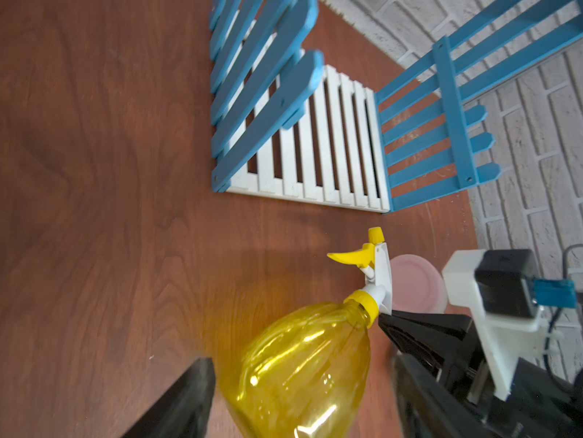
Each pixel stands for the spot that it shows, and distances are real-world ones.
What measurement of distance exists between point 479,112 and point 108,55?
16.16 inches

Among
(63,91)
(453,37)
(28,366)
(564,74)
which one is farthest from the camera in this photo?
(564,74)

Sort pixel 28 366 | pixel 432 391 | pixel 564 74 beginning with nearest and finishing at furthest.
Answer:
pixel 432 391 → pixel 28 366 → pixel 564 74

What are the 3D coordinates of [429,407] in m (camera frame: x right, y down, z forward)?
(0.040, 0.050, 0.067)

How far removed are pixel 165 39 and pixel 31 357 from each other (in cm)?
27.4

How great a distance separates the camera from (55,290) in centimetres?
18.0

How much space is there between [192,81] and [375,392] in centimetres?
41.6

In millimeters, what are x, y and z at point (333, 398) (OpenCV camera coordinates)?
(32, 126, 180)

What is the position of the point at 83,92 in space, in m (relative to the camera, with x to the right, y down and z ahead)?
(-0.168, -0.097, 0.214)

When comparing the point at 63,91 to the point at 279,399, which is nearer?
the point at 279,399

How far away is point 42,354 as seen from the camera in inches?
6.69

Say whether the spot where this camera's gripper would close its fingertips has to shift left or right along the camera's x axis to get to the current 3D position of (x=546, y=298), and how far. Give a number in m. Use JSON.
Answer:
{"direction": "right", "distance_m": 0.147}

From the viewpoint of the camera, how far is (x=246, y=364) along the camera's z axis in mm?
177

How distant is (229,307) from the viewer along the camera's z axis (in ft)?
0.787

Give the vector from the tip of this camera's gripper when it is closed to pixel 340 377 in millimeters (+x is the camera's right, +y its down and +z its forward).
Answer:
(33, 64, 94)

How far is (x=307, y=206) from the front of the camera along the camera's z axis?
31.7cm

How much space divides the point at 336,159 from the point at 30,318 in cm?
32.4

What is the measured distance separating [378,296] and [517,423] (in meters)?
0.123

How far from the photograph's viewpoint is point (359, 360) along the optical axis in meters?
0.202

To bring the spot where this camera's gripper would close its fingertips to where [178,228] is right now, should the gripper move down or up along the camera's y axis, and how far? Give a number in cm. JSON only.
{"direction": "up", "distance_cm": 4.5}

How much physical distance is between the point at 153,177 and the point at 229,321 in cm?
14.2

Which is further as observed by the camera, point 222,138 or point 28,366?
point 222,138

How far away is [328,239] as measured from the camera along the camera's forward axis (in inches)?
12.80

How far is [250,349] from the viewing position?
18.6 centimetres

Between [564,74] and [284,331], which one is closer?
[284,331]

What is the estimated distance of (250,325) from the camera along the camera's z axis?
0.810 ft

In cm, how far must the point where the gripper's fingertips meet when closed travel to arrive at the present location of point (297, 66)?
14.2
